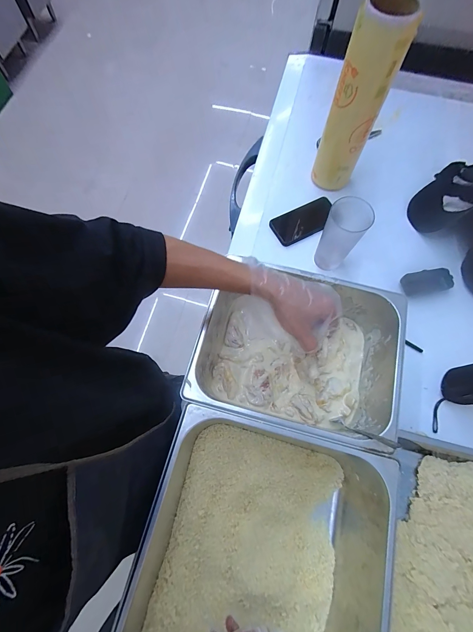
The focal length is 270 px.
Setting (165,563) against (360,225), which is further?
(360,225)

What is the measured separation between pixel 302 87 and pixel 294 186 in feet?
1.255

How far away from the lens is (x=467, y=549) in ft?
1.369

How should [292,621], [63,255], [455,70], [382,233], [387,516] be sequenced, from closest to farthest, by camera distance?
[63,255] < [387,516] < [292,621] < [382,233] < [455,70]

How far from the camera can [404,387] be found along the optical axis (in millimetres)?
541

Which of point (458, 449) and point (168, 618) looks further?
point (458, 449)

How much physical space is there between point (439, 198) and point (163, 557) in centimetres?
95.3

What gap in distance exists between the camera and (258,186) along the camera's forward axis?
2.390 feet

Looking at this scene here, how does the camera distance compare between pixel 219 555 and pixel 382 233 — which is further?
pixel 382 233

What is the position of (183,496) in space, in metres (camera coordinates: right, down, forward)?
(-0.090, 0.307, 0.436)

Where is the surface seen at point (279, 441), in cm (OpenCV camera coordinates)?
(7.5, 22.4, 46.3)

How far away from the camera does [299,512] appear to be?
1.460ft

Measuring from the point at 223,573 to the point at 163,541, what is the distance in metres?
0.109

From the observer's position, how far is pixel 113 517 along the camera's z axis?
29.9 cm

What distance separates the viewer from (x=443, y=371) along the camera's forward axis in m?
0.548

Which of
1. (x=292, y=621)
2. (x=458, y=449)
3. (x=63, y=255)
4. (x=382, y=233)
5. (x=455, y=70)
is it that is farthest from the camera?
(x=455, y=70)

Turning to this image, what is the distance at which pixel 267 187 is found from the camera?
0.724 metres

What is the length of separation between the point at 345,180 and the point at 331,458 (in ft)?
2.049

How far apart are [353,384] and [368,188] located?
49.8 centimetres

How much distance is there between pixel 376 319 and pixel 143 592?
58.2cm

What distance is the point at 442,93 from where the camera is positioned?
0.820 m

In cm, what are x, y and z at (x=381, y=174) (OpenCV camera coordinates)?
(36.6, -35.0, 72.2)

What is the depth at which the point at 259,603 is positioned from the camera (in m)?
0.381
